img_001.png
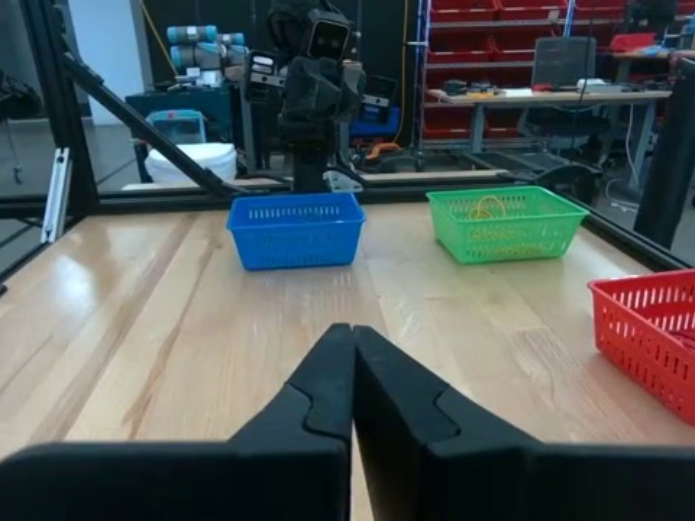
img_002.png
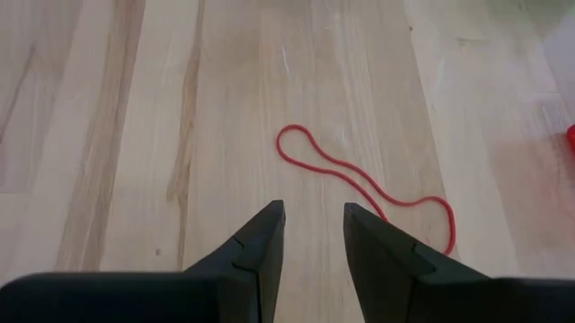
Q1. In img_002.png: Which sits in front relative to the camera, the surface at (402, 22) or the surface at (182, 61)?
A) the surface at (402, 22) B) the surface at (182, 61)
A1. B)

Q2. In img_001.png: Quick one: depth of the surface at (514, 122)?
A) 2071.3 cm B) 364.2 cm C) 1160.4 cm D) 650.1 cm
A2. B)

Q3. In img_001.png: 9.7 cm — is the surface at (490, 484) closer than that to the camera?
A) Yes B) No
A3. A)

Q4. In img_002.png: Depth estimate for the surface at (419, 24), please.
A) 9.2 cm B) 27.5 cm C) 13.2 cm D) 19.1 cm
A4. B)

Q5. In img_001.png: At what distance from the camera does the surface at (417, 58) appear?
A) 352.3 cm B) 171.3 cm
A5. A)

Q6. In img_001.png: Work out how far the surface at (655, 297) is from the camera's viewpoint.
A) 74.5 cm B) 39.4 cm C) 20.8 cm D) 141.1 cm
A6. B)

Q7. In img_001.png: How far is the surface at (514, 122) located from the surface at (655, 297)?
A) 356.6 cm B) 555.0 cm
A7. A)

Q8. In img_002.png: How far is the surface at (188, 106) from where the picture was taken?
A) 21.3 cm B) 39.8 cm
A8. A)

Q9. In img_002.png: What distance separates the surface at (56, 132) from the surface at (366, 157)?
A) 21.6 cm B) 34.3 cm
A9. A)

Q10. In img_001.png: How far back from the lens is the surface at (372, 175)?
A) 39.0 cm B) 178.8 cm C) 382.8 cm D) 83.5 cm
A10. D)

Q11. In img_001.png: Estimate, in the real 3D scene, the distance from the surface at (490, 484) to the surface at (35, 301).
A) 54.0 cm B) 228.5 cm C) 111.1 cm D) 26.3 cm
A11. A)

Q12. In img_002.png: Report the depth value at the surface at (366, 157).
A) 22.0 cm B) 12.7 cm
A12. A)

